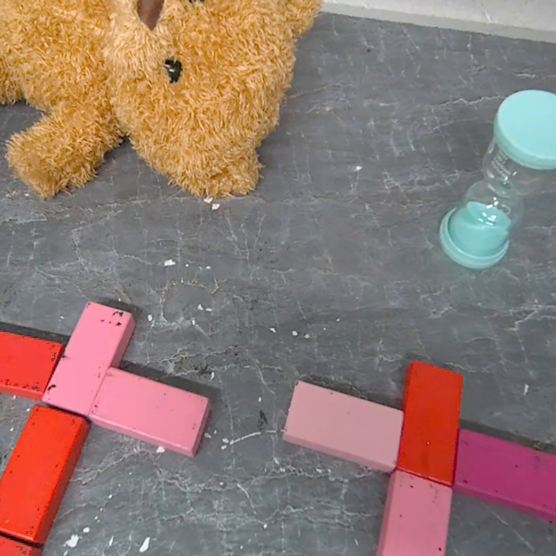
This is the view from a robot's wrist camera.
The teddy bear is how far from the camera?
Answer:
29.5 centimetres.
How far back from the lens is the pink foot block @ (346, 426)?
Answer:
27.8 centimetres.
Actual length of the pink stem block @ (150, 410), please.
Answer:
6.0 centimetres.
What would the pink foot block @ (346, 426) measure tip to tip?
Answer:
6.0 centimetres.
